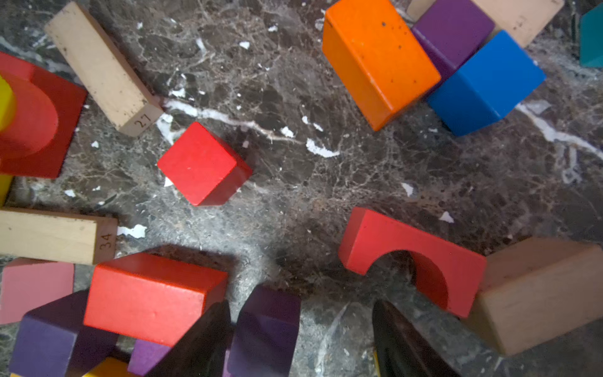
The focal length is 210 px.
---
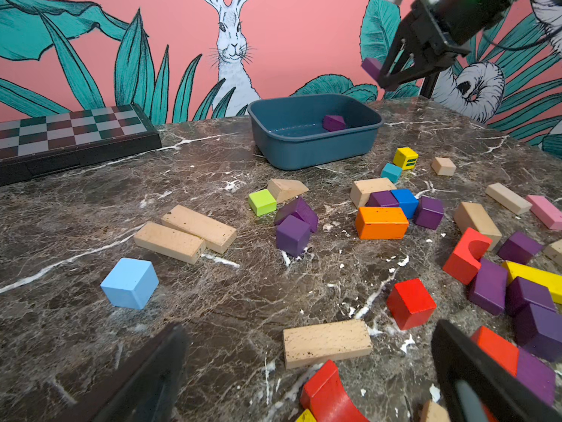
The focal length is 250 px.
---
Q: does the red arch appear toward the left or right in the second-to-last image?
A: Right
